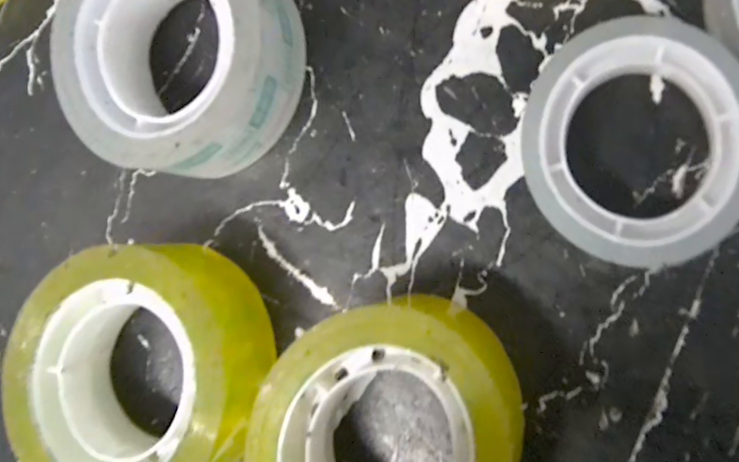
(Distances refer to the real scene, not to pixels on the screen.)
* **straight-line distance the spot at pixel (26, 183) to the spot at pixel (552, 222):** 12.2 cm
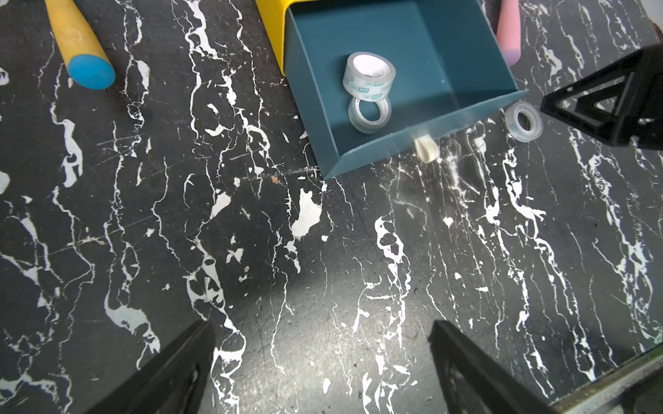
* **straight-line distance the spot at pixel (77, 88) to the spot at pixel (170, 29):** 9.0 cm
